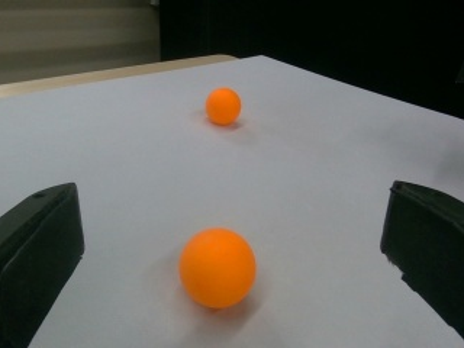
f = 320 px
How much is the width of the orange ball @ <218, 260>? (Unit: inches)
approx. 1.4 inches
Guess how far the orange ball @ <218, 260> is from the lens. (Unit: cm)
approx. 15.0 centimetres
